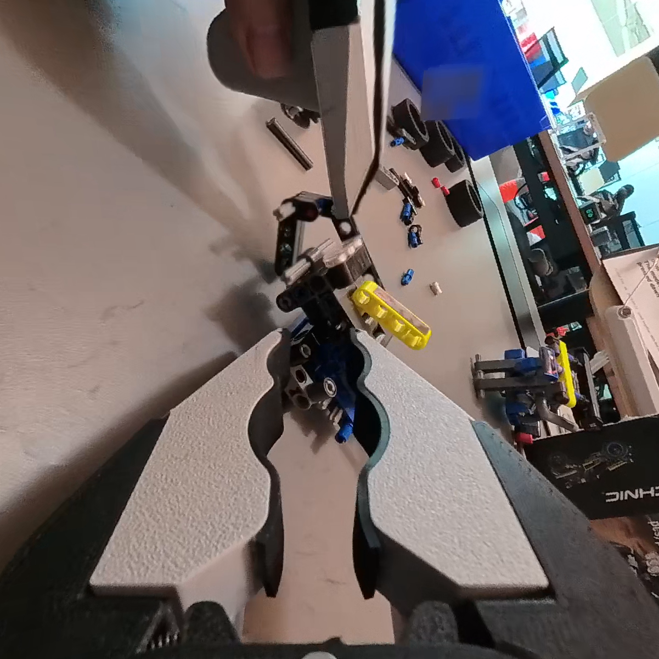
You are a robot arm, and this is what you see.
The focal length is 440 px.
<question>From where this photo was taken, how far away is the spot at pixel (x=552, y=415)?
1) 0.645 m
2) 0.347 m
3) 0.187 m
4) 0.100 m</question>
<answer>2</answer>
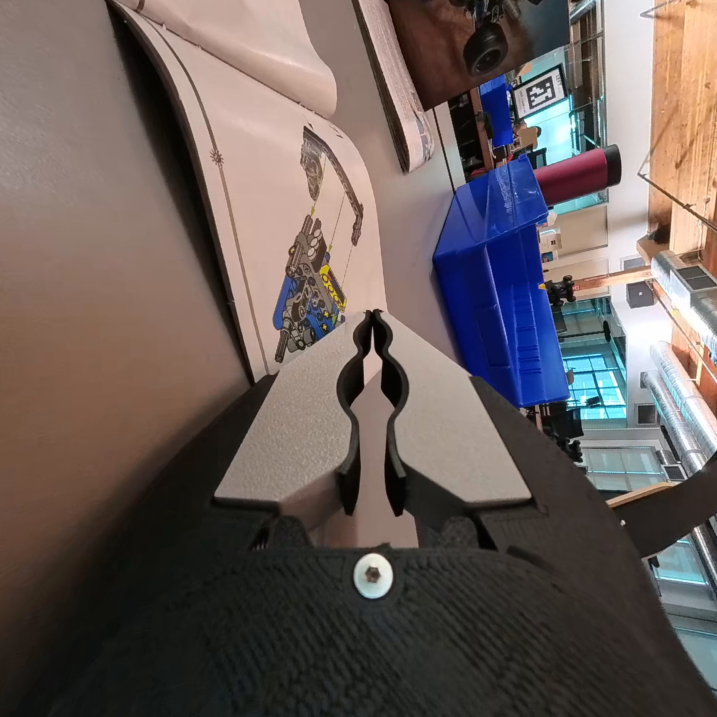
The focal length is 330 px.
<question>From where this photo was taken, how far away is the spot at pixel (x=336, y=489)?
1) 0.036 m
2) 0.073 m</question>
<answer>2</answer>
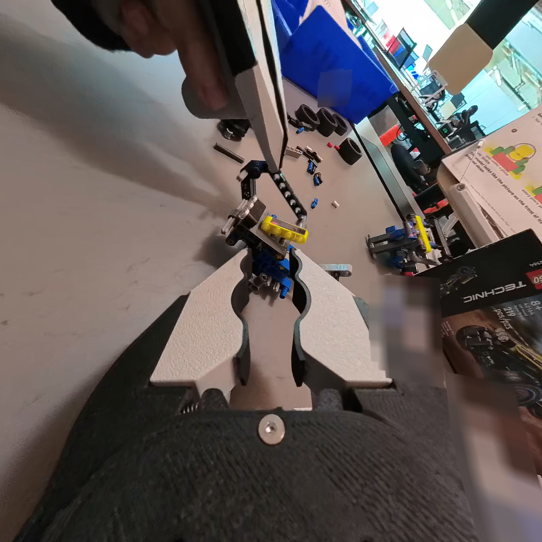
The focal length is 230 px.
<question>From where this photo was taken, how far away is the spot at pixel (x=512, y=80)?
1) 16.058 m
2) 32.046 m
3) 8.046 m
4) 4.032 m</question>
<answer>4</answer>
